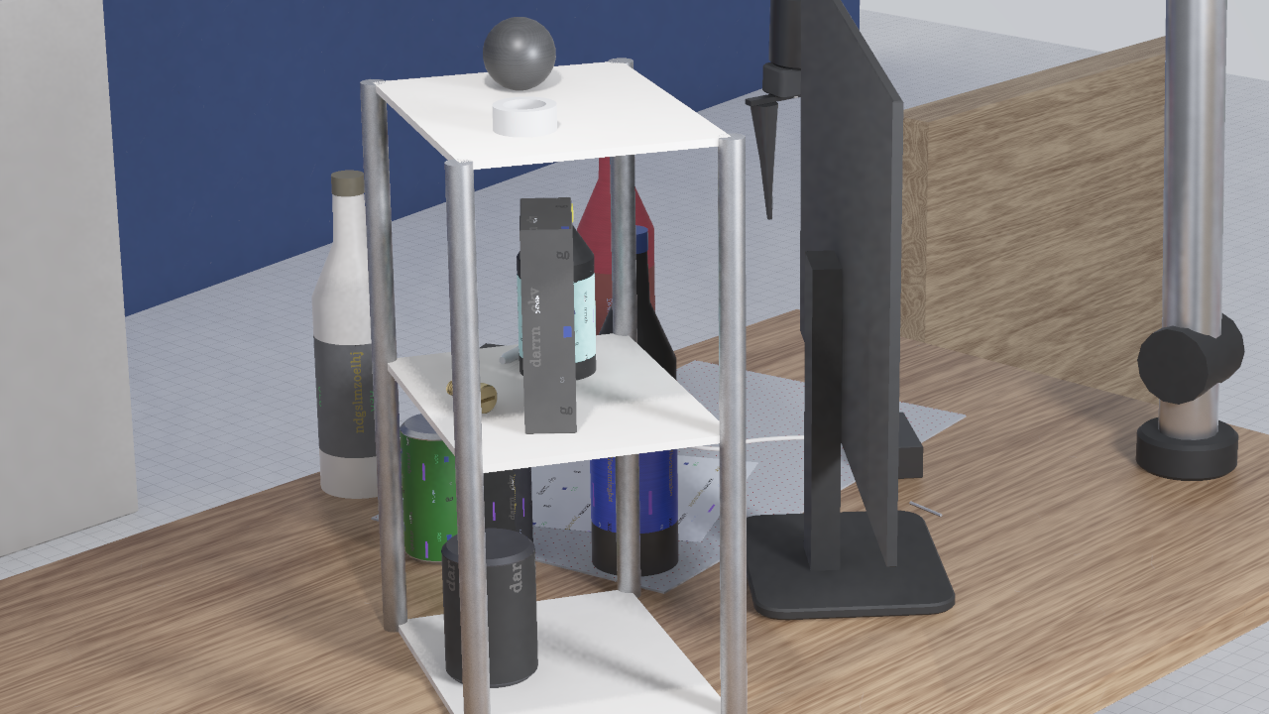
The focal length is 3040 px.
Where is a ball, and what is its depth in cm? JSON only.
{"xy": [519, 54], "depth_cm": 232.5}
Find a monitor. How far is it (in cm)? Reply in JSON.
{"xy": [848, 353], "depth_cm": 252.2}
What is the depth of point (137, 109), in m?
5.795
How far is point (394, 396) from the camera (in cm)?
246.9
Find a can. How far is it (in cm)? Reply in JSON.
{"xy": [504, 607], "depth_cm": 238.4}
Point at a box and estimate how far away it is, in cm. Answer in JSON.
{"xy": [547, 315], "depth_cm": 226.2}
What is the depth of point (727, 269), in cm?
223.5
